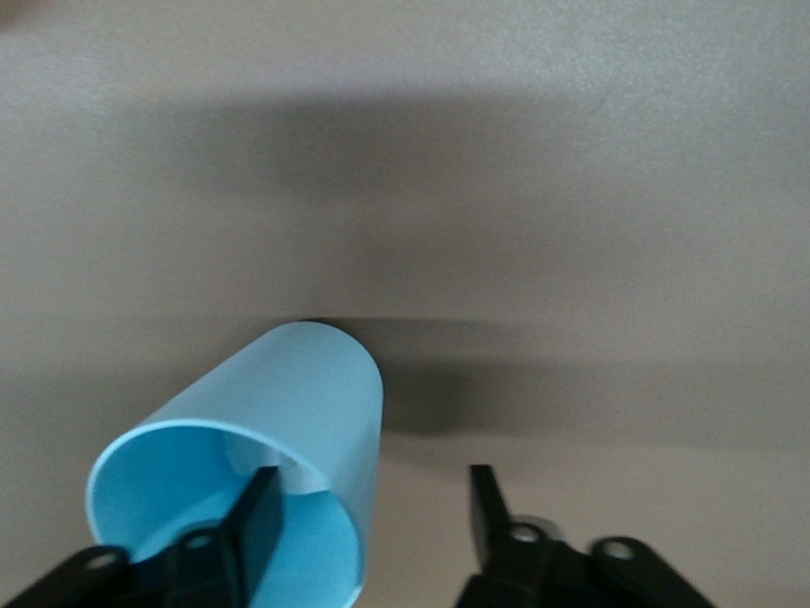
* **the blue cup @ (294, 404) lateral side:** left
